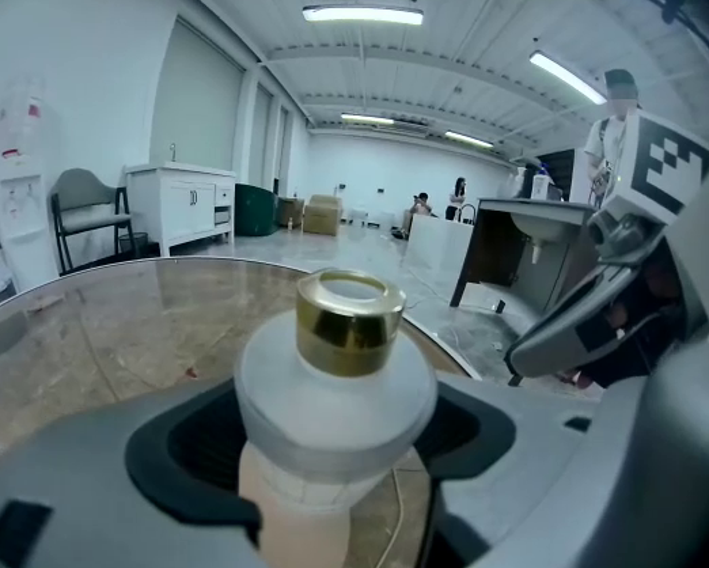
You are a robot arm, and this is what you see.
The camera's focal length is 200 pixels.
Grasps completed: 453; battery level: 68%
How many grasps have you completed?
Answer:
I have completed 453 grasps.
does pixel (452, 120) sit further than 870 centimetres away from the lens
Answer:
no
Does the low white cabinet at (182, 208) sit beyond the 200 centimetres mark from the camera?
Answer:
no
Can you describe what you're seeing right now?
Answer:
A whitish container with a shiny gold top is between my gripper's jaws over a round table, in a large white room with furniture, boxes and a few people in the background.
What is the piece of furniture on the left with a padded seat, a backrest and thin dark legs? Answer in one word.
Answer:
Chair
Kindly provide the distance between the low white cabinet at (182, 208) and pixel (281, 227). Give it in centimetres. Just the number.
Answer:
222
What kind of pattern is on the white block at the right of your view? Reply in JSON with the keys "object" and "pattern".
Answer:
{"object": "white block", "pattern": "black and white square marker"}
